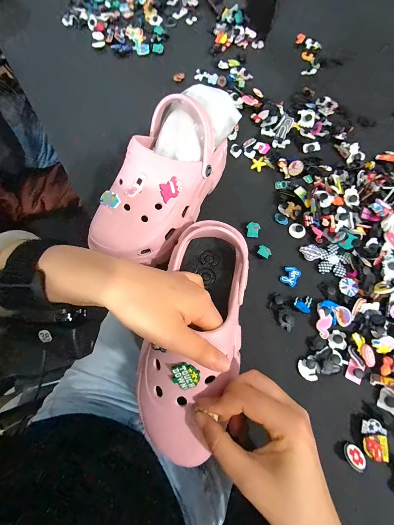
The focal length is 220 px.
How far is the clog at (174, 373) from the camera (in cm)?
23.5
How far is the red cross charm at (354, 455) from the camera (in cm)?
25.4
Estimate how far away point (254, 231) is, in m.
0.345
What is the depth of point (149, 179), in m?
0.256
